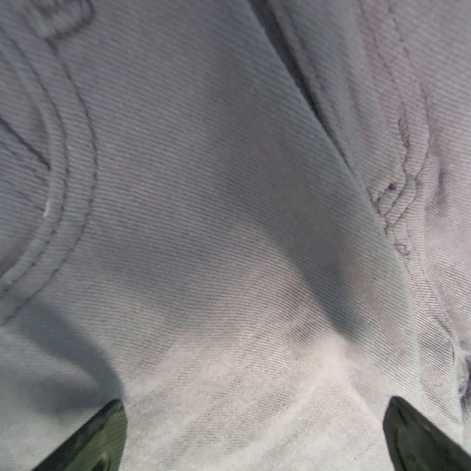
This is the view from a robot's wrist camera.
Sideways distance, fingertips to the twill cloth @ (213, 204) in m? Answer in a sentence.
Answer: The TCP must translate sideways to align with the twill cloth @ (213, 204), by 0.015m to the left.
What is the remaining forward travel for the fingers to reach the twill cloth @ (213, 204) in m? Answer in a sentence.
Answer: Ignoring sideways offset, the twill cloth @ (213, 204) is ahead of the fingertips along the approach axis by 0.026m.
gripper cam: up or down to line up with the twill cloth @ (213, 204)? Answer in a sentence.
Answer: Aiming the end effector at the twill cloth @ (213, 204) requires, in the camera image, a move up.
